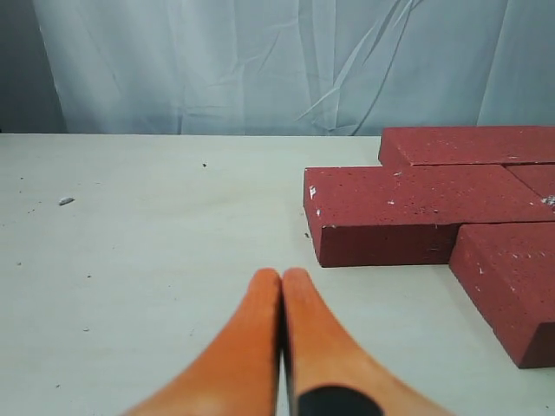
Is the spot at (222, 399) in front of the spot at (26, 351), as seen from the camera? Yes or no?
Answer:
yes
Quick one: depth of the spot at (310, 400)? Report lengths in inches.
Answer:
2.4 inches
How much is the distance from the spot at (232, 27) to the spot at (310, 400)? Report lengths in inches.
Answer:
25.8 inches
From this vantage point, how far off is the spot at (501, 45)? Report lengths in inches.
Answer:
27.0 inches
